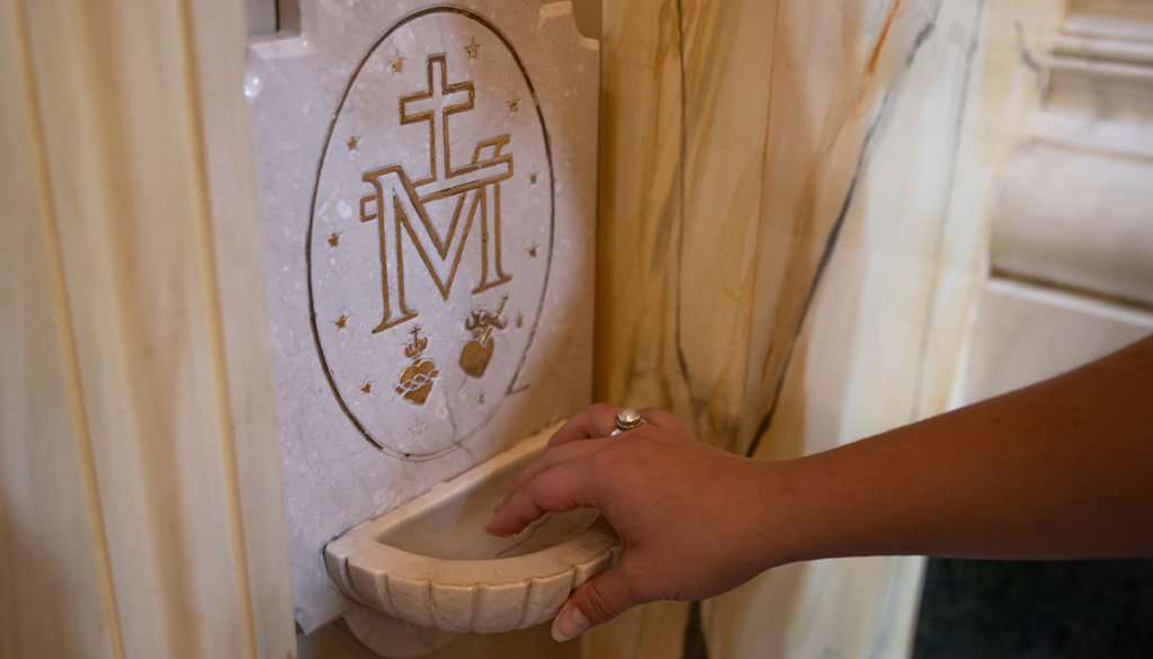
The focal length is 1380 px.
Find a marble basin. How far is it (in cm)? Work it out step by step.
Position in the image: (470, 560)
Edge pixels: (329, 571), (617, 539)
Size in pixels = √((617 - 329)² + (571 - 539)²) = 290 px
Physical size ≈ 18.0 cm
Depth = focal length × physical size / size in pixels = 1380 × 18.0 / 290 = 85.7 cm
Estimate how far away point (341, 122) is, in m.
0.79
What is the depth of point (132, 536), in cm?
70.9
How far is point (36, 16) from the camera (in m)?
0.63
